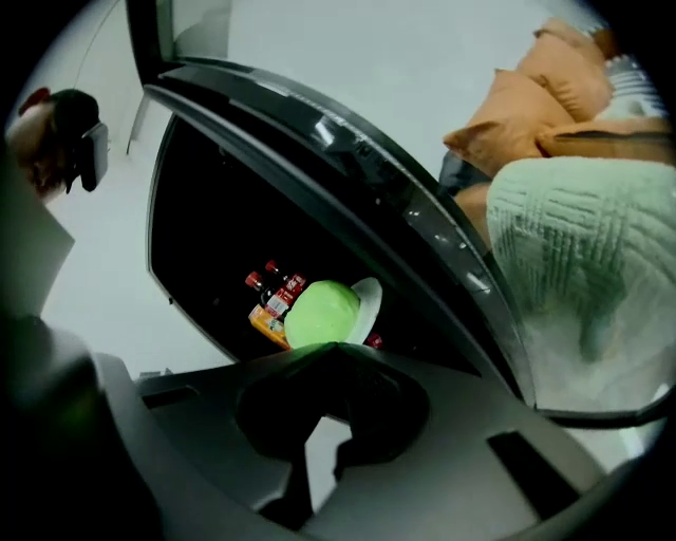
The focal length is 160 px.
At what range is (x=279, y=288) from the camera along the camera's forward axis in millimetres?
276

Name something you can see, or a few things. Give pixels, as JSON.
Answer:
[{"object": "glass door", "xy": [359, 170]}, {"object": "small fridge", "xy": [201, 201]}, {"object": "green knitted blanket", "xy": [592, 244]}]

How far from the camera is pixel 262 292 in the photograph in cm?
27.3
